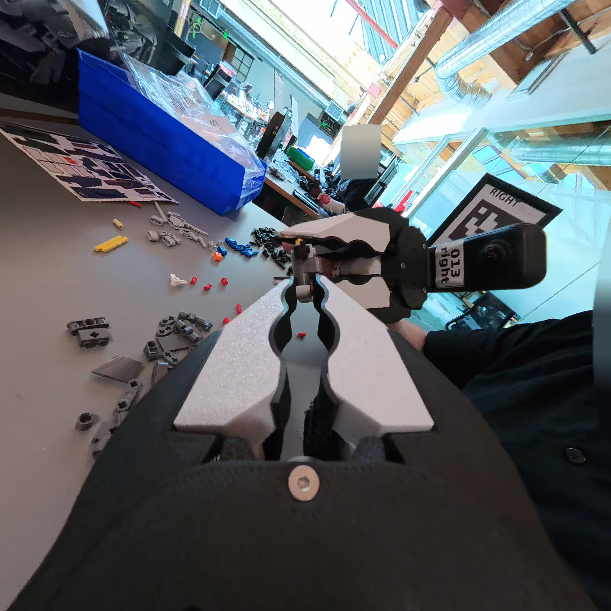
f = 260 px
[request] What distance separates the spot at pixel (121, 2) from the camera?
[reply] about 411 millimetres
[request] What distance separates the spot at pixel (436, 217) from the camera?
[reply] about 4217 millimetres
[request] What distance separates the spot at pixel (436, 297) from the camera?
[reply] about 4272 millimetres
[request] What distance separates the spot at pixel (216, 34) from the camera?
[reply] about 4938 millimetres
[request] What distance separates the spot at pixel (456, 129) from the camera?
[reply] about 4111 millimetres
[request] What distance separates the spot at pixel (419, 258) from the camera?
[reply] about 232 millimetres
